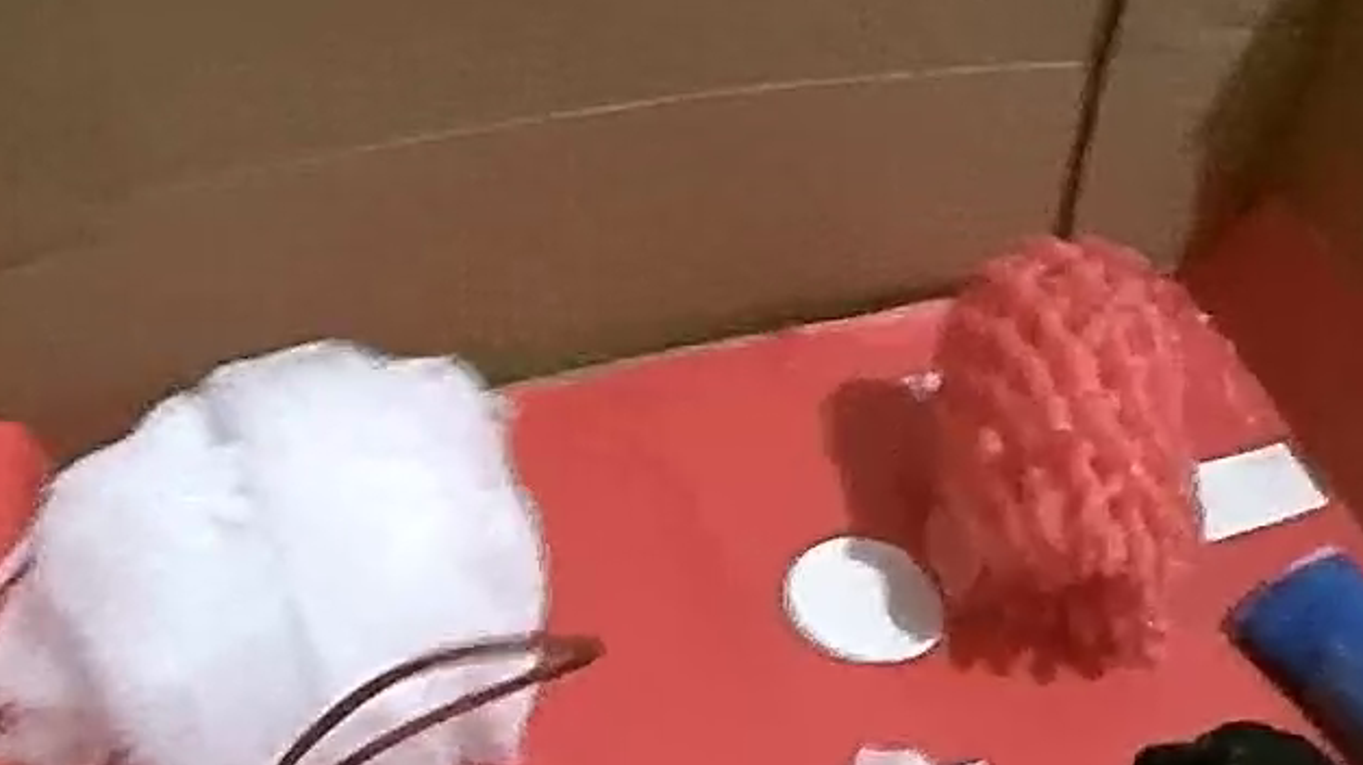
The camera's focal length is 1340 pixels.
The camera is separated from the red knitted ball by 9.3 inches.
A ruler laid along the red knitted ball would read about 3.3 inches.
Side to side, the width of the red knitted ball is about 1.9 inches.
